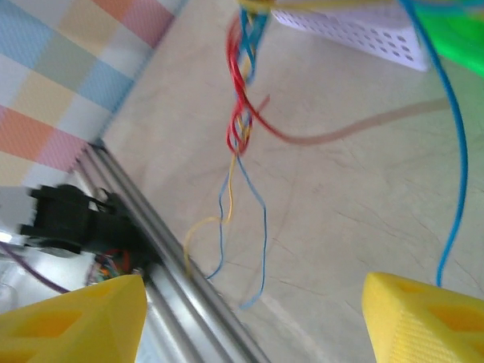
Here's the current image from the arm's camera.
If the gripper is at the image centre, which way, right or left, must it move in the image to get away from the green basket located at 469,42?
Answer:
left
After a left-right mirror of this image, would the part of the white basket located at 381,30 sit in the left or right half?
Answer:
left
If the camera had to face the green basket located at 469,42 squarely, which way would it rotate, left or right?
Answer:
right
